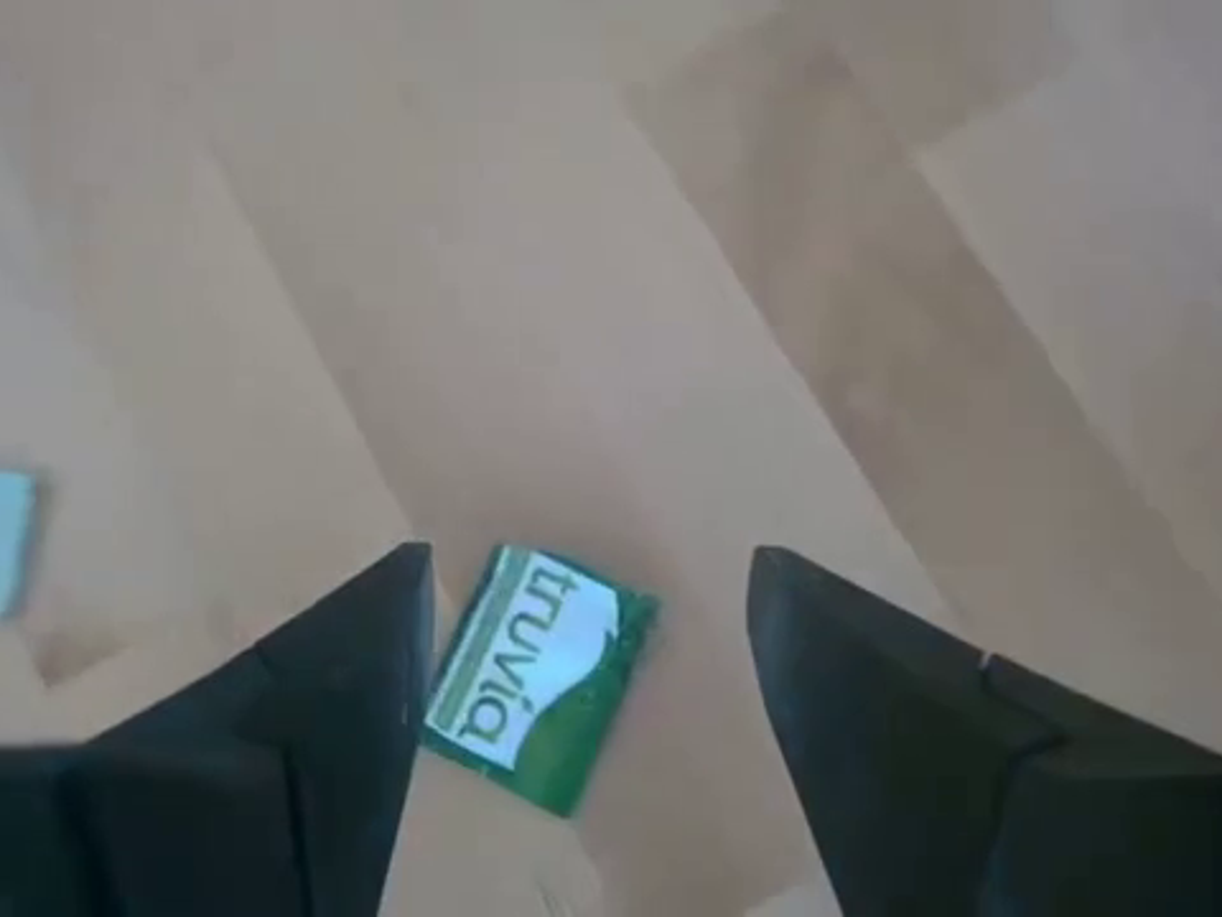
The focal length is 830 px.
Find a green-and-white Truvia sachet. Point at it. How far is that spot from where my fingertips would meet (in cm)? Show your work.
Where the fingertips would meet: at (598, 596), depth ≈ 10.9 cm
Green-and-white Truvia sachet: at (538, 663), depth ≈ 17.8 cm
Forward = object depth - fingertip depth = 17.8 - 10.9 = 6.9 cm
Right of the fingertips ≈ -0.6 cm
Down from the fingertips ≈ 2.6 cm
Distance = √(forward² + right² + down²) = √(6.9² + (-0.6)² + 2.6²) = 7.4 cm
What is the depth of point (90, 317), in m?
0.203
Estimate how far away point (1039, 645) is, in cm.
17.2
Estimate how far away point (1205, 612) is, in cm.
16.9
